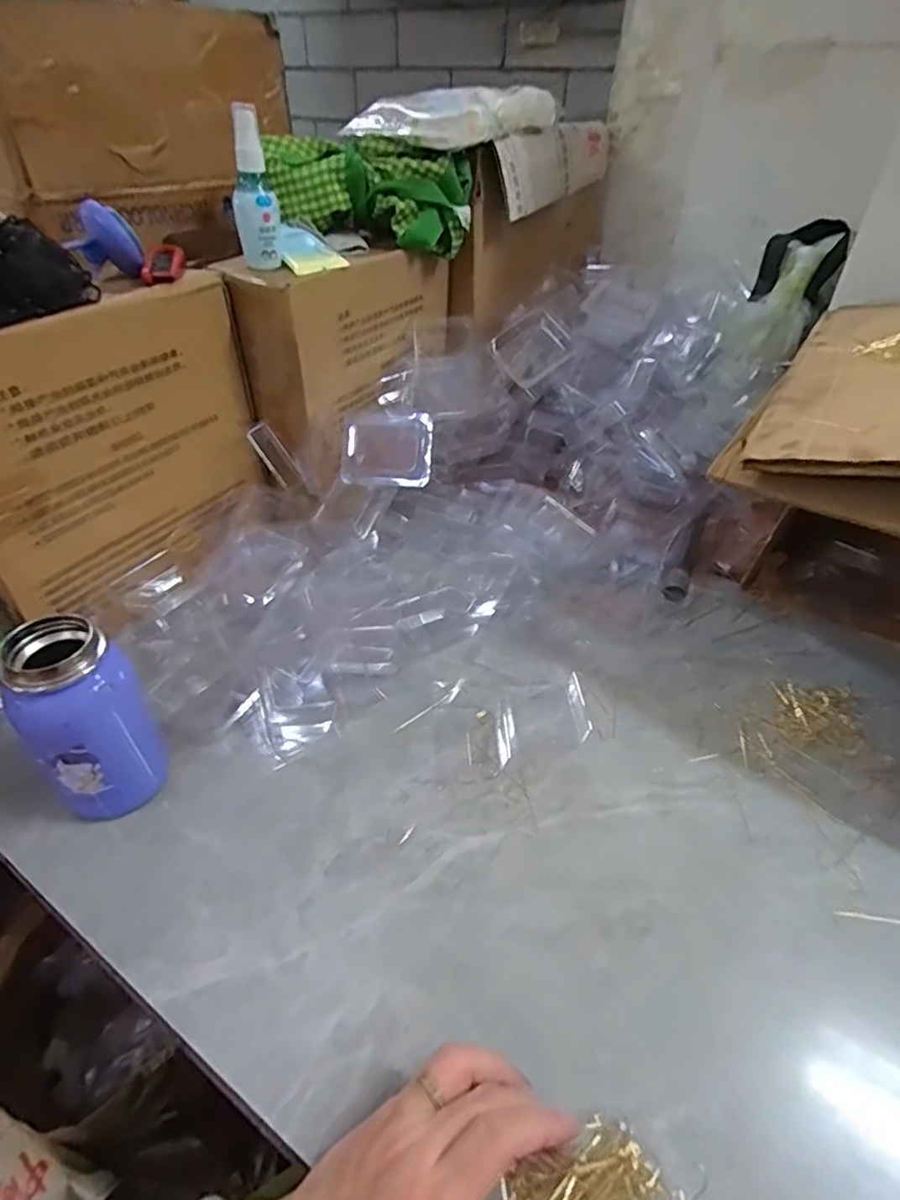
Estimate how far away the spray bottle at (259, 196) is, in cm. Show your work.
Opposite edges: (238, 101), (266, 270)
Physical span ≈ 15.1 cm
Apparent span = √((266 - 238)² + (270 - 101)²) = 171 px
Focal length ≈ 610 px
Depth = focal length × physical span / apparent span = 610 × 15.1 / 171 = 53.9 cm
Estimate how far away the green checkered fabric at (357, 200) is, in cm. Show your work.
Opposite edges: (266, 172), (471, 208)
Physical span ≈ 22.1 cm
Apparent span = √((471 - 266)² + (208 - 172)²) = 208 px
Depth = focal length × physical span / apparent span = 610 × 22.1 / 208 = 64.8 cm
